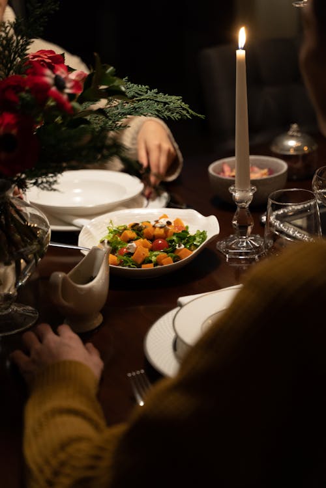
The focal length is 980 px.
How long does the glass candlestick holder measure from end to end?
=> 0.4 ft.
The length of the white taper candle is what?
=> 0.8 ft.
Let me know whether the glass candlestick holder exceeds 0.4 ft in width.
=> No.
